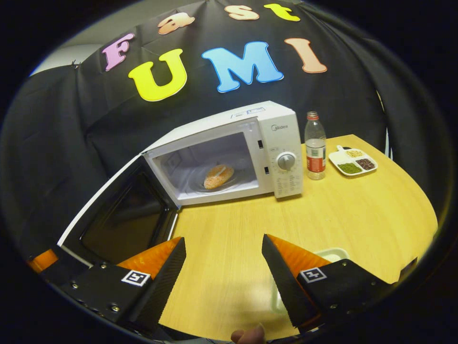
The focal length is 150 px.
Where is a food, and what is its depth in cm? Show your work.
Position in the image: (218, 176)
Edge pixels: (205, 188), (227, 166)
Size in the image = sqrt((227 - 205)**2 + (188 - 166)**2) = 31 px
Actual size ~ 10.1 cm
Depth = focal length * actual size / size in the image = 150 * 10.1 / 31 = 48.9 cm
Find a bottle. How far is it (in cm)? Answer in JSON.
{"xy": [315, 145], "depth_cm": 35.3}
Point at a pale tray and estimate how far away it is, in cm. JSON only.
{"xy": [330, 254], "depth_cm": 20.2}
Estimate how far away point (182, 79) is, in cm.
58.2
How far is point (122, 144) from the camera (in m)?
0.731
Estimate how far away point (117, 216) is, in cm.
24.9
